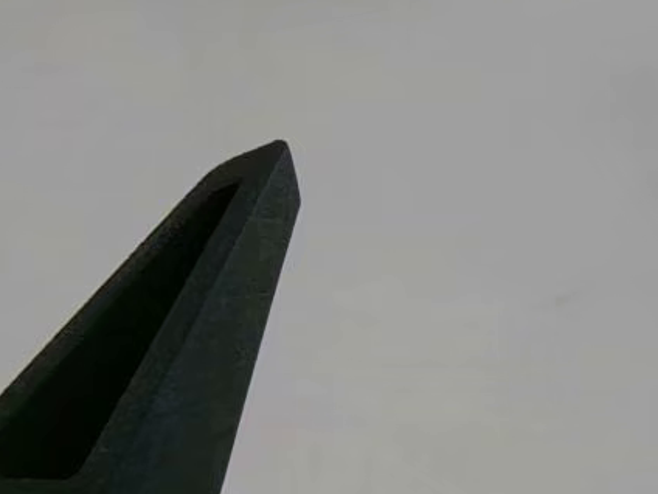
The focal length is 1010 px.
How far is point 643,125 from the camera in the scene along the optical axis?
1.154 ft

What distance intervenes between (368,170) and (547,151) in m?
0.06

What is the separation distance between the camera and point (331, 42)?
0.38 metres

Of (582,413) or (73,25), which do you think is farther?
(73,25)

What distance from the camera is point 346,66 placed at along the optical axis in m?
0.37

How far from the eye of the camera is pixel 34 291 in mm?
321

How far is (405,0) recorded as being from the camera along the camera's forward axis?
393 mm

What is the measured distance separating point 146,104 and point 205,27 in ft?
0.14

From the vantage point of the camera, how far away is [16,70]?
0.38 metres

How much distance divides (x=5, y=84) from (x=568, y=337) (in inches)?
8.17

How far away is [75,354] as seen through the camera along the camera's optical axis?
0.321 feet

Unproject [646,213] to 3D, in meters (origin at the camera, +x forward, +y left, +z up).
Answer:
(0.329, -0.107, 0.011)

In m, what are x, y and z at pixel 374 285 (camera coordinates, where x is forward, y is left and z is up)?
(0.317, -0.015, -0.012)

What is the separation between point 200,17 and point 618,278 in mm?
183

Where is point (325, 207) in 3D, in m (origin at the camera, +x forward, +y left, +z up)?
(0.335, 0.000, 0.013)

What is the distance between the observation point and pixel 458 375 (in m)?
0.30

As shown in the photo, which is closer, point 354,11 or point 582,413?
point 582,413

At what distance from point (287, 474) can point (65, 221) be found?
110mm

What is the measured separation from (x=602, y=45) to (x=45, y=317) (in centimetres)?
21.7

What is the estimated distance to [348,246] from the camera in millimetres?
326
